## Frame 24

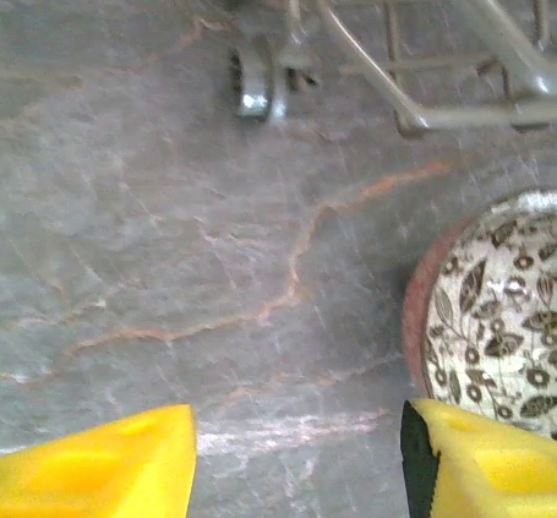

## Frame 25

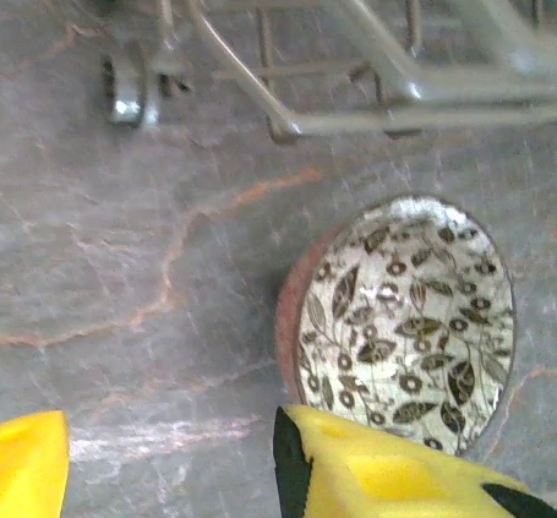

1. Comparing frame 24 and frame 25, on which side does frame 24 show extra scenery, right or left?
Left.
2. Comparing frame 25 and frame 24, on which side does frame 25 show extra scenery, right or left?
Right.
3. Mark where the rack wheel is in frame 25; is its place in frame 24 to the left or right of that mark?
Right.
